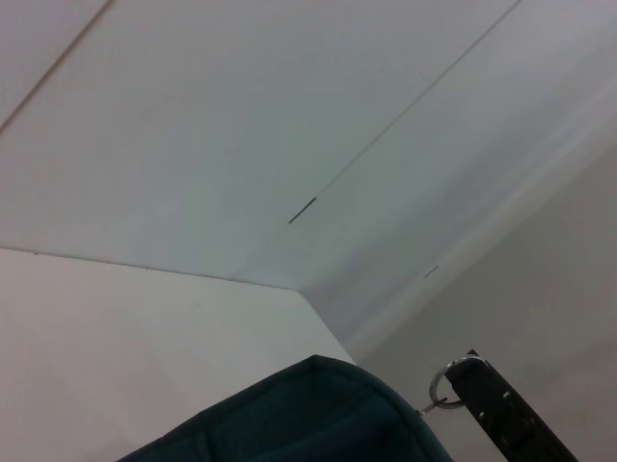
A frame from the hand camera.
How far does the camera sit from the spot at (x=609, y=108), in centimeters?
115.7

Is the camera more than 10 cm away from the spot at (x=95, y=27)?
yes

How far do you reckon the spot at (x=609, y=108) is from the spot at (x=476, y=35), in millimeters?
716

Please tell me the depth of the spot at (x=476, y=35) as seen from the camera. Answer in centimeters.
58.5

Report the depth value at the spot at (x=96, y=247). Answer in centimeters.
49.4

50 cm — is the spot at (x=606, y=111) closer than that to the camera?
no

